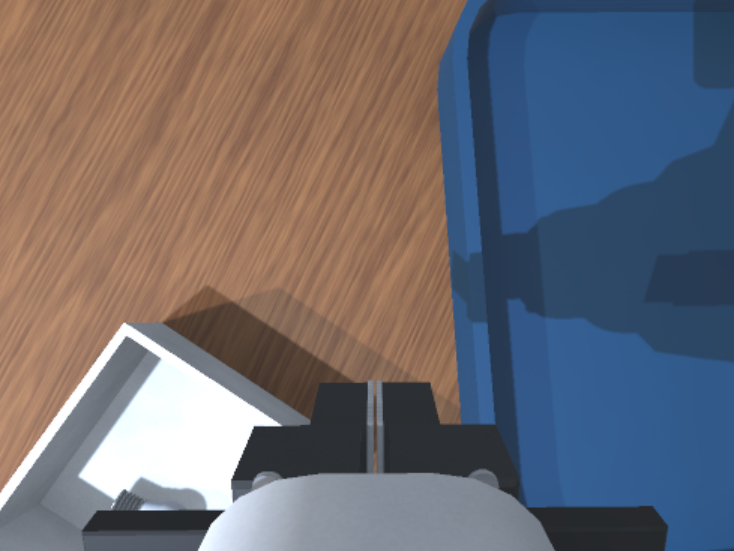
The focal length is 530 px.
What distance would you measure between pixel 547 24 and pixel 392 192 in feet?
0.422

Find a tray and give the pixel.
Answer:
(116, 451)

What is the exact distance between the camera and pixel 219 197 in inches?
10.82

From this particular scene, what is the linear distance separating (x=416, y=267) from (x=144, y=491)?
17.2cm

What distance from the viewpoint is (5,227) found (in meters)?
0.265

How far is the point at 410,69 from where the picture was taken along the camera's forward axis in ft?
0.948

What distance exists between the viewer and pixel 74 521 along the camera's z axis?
0.831 feet

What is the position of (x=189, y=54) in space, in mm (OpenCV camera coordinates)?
(-92, -114, 280)

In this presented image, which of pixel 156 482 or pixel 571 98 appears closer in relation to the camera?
pixel 156 482

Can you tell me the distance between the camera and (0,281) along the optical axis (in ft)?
0.862

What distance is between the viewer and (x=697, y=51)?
300mm

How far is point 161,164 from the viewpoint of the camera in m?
0.274

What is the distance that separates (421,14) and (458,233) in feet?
0.417

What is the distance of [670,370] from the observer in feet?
0.929

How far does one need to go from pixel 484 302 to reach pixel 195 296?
5.58 inches

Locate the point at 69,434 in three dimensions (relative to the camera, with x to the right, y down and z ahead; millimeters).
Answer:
(-126, 68, 230)
